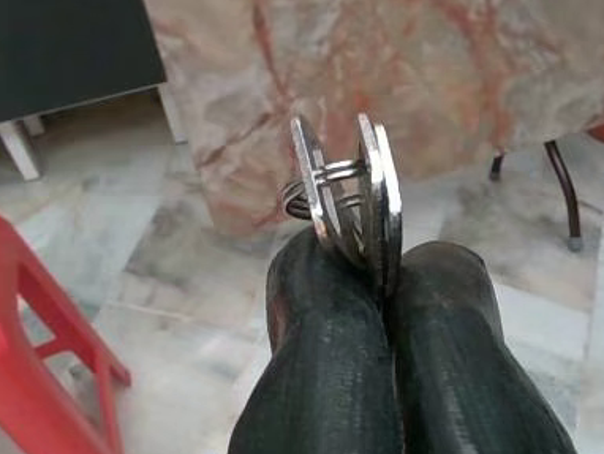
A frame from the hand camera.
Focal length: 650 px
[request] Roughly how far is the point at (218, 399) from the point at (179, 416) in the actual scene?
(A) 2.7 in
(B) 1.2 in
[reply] A
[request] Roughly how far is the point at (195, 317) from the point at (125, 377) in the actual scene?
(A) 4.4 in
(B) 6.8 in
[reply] B
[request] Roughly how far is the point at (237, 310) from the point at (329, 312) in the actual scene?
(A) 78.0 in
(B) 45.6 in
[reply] B
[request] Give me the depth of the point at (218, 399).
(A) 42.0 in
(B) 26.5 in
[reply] A
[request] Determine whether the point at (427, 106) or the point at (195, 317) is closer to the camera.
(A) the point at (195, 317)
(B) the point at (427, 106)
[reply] B
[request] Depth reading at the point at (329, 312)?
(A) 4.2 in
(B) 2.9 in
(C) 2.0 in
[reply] B
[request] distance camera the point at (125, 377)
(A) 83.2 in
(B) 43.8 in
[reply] B
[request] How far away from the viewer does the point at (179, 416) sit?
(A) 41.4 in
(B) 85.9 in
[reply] A
